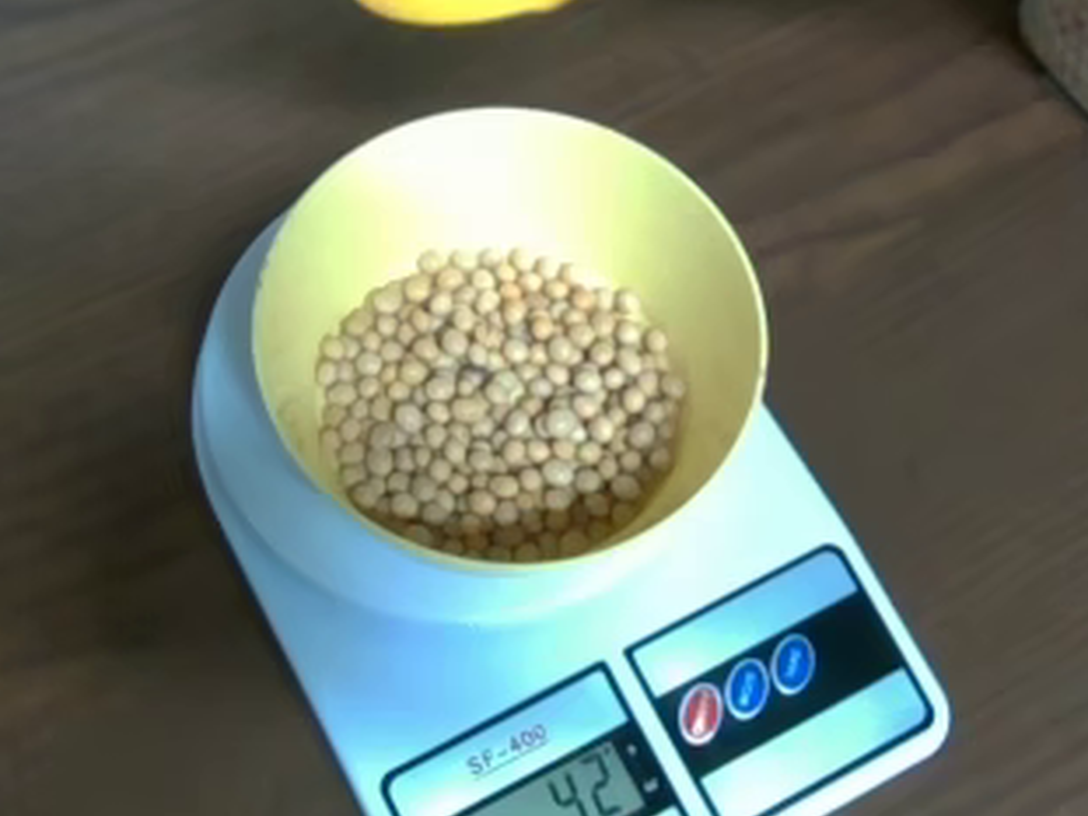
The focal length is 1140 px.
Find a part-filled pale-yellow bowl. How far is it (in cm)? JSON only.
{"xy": [477, 180], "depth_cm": 29.4}
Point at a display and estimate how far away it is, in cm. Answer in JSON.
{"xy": [578, 796], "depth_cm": 29.4}
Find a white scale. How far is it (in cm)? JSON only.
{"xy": [603, 723], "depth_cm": 29.6}
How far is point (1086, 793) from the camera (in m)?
0.310
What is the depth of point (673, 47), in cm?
39.0
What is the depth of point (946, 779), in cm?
31.2
